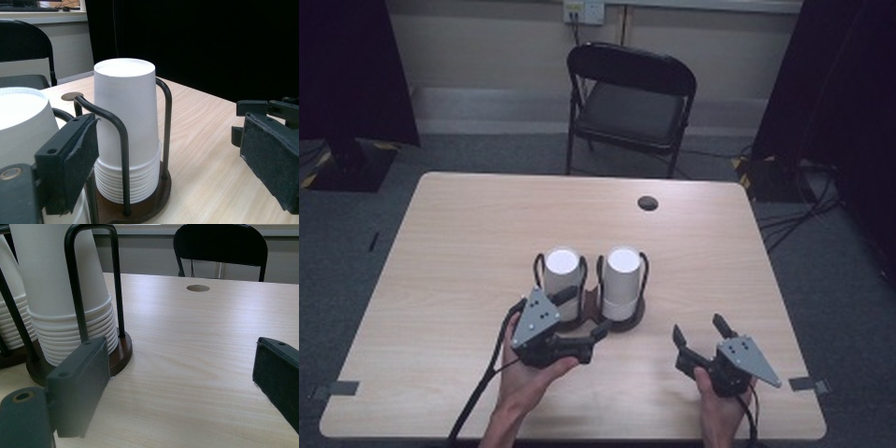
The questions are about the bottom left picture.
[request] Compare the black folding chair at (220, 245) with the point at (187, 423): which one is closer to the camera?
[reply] the point at (187, 423)
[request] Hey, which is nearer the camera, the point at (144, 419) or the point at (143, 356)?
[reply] the point at (144, 419)
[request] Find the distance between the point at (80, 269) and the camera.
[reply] 6.4 in
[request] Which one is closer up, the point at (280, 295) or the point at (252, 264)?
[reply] the point at (280, 295)
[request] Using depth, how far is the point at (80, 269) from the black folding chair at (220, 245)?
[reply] 34.0 in
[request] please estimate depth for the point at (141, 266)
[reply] 64.6 in
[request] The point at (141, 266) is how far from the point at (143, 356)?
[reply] 60.2 in
